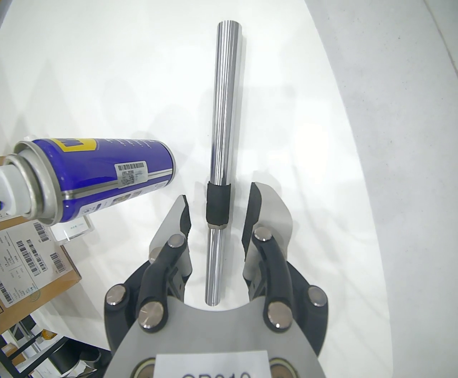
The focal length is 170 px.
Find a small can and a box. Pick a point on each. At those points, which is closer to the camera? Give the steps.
Small can: pixel (72, 179), depth ≈ 8.0 cm
Box: pixel (37, 269), depth ≈ 23.1 cm
Compare the depths: 8.0 < 23.1
Closer to the camera: small can
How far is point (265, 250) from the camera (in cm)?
7.6
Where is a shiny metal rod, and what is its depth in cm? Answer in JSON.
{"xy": [229, 30], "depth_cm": 9.9}
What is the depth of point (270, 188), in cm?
10.4
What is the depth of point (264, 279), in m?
0.070
